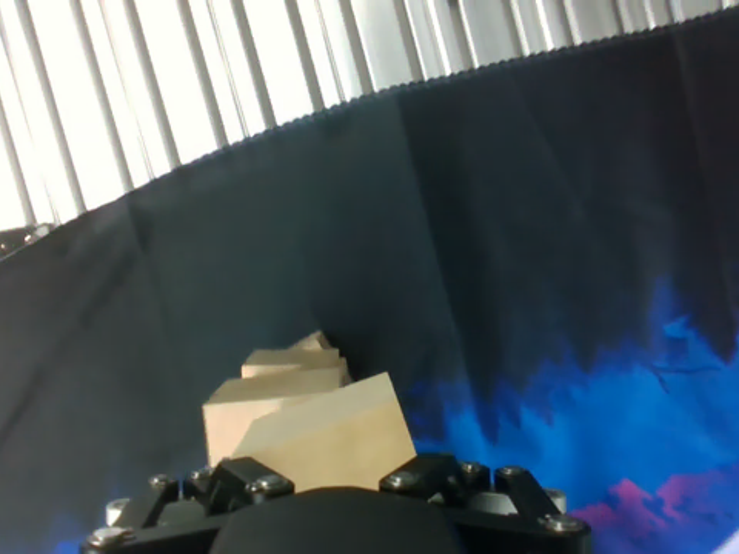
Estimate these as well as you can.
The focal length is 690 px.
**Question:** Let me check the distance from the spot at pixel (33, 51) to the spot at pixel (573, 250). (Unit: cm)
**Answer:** 44.4 cm

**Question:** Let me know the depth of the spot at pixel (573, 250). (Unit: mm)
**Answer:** 543 mm

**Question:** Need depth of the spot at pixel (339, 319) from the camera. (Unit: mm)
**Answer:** 542 mm

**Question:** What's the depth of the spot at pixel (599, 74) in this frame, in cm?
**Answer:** 53.8 cm

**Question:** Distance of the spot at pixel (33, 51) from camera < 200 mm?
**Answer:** nope

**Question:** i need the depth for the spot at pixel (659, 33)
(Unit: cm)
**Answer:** 53.8 cm

